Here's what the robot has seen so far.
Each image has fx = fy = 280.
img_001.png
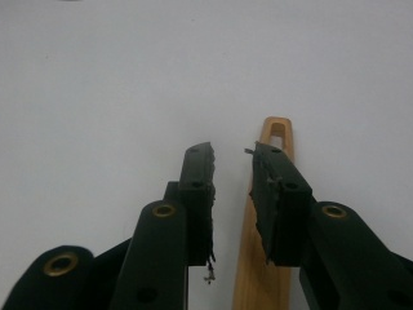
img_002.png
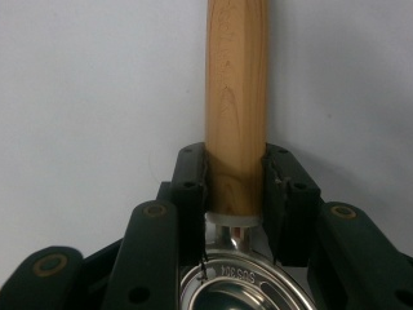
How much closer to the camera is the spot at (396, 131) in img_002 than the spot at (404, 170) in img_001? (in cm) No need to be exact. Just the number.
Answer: 5
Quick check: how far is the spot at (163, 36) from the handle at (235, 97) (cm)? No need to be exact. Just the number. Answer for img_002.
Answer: 5
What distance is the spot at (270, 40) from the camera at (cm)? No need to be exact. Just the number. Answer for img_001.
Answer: 22
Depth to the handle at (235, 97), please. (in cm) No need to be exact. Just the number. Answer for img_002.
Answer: 9
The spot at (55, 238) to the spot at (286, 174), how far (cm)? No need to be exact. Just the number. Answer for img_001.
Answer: 13
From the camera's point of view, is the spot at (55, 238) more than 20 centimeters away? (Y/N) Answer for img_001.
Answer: N
